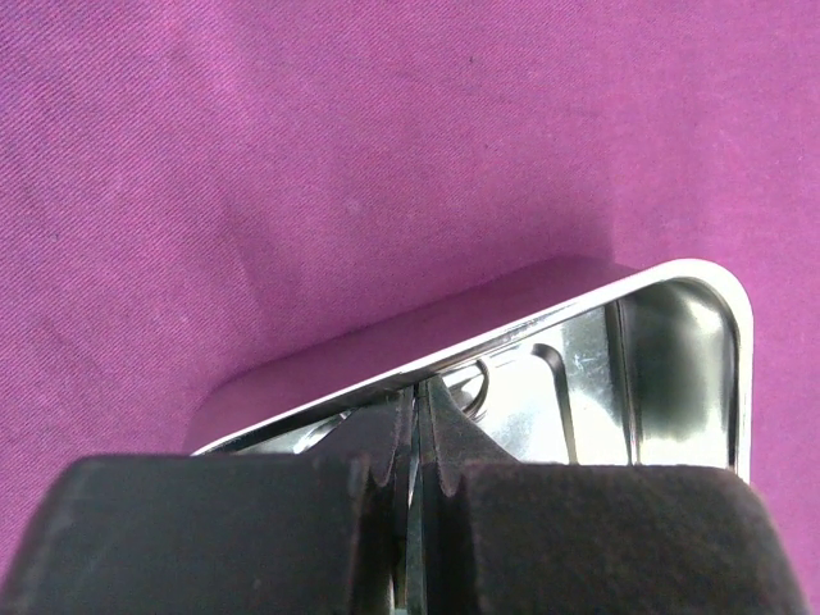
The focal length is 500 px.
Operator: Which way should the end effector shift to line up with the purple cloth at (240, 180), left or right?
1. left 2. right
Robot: 1
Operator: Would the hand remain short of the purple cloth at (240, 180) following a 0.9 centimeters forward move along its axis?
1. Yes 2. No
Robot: 1
